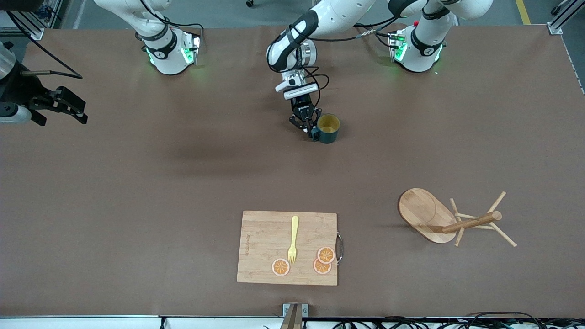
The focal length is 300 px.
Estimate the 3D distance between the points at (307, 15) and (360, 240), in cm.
72.9
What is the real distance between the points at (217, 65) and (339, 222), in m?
0.840
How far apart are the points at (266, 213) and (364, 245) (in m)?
0.354
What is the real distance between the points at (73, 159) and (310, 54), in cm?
98.0
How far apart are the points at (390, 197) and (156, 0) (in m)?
1.020
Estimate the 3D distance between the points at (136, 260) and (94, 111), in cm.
64.7
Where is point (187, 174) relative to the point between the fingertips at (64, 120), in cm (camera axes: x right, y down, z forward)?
11.4, 13.5, 46.0
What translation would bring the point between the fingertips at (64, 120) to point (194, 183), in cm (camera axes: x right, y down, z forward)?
14.6, 16.8, 45.0
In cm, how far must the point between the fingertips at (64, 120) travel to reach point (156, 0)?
50.8
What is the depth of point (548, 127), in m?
1.177
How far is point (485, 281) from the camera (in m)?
0.980
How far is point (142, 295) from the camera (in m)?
0.984
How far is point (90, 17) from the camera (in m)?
2.492
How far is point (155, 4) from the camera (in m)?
0.965
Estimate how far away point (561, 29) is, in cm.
134.4
